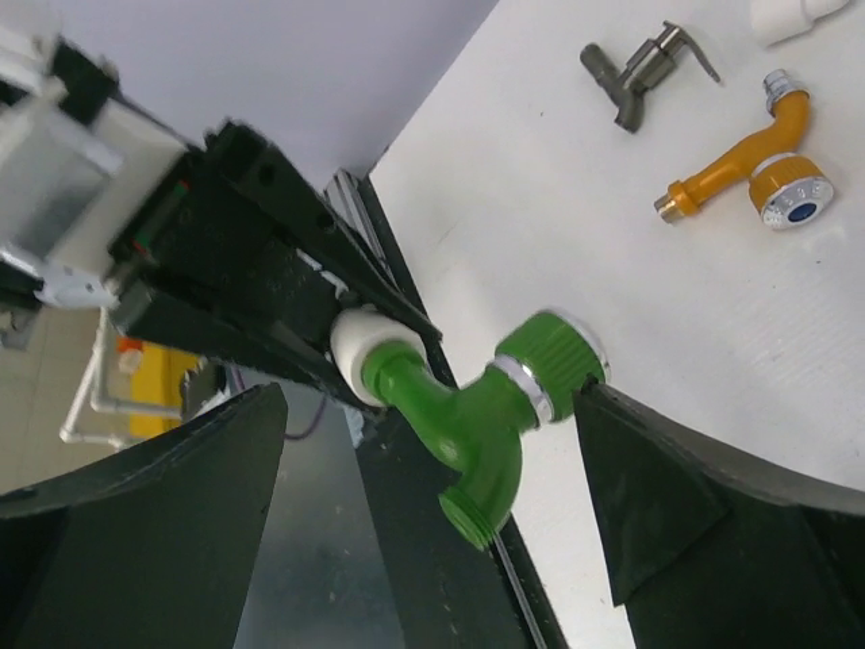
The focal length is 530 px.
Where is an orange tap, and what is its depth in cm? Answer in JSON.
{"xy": [791, 189], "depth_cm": 30.3}
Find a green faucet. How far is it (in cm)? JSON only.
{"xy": [469, 426], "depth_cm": 17.5}
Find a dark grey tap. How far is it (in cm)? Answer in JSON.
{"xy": [653, 61], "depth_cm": 41.0}
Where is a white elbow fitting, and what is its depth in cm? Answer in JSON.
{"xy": [776, 19], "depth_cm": 34.3}
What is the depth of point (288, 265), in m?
0.253
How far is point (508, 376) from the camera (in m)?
0.183
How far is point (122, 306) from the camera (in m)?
0.187
